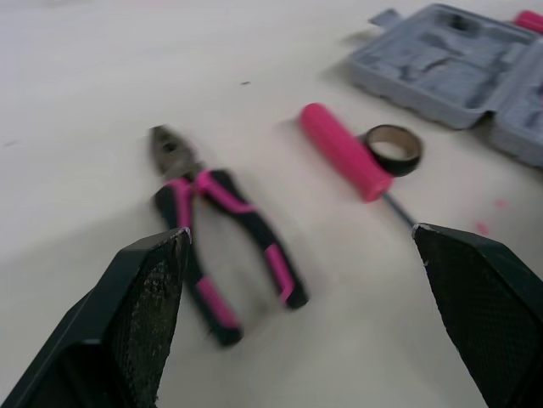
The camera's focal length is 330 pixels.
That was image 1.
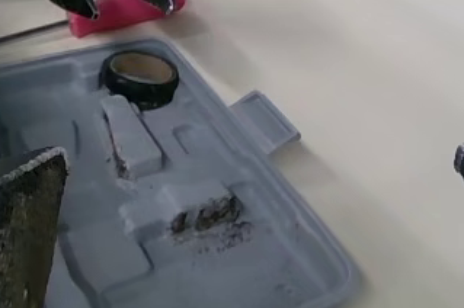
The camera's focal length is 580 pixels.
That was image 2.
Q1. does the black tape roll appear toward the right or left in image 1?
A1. right

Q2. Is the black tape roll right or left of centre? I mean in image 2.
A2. left

